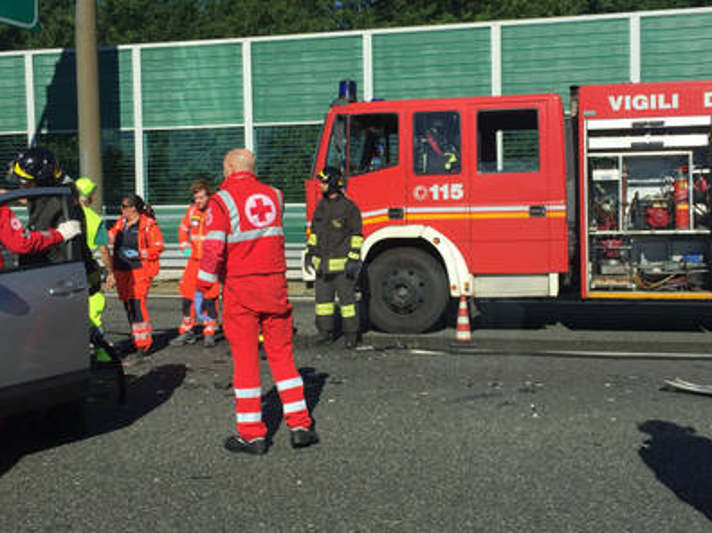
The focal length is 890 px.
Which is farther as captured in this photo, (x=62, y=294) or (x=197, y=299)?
(x=197, y=299)

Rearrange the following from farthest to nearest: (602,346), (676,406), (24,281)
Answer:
(602,346), (676,406), (24,281)

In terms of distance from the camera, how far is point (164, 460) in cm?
533

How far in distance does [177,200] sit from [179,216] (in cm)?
33

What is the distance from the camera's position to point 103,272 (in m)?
8.29

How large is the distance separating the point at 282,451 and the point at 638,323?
6607 mm

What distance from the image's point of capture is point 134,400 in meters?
7.07

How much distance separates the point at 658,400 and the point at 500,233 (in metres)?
3.33

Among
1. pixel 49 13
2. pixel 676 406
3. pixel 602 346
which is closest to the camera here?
pixel 676 406

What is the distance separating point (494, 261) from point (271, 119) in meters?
8.88

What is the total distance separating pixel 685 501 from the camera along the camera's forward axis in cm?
436

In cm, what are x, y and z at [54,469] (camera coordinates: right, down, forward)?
(-172, 116, 521)

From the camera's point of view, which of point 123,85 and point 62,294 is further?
point 123,85

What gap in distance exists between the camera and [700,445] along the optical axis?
17.6ft

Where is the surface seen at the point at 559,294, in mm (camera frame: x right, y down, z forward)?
(2216, 303, 9561)

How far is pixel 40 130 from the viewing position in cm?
1859

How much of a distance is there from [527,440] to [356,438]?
1085 millimetres

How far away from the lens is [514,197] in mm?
9468

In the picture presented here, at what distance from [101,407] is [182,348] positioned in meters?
2.72

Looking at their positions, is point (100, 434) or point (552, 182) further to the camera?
point (552, 182)

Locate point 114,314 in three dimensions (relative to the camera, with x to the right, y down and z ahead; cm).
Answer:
(-333, 66, 1248)

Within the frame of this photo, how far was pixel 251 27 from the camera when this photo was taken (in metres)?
47.5

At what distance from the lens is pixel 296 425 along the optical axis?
5.57 metres
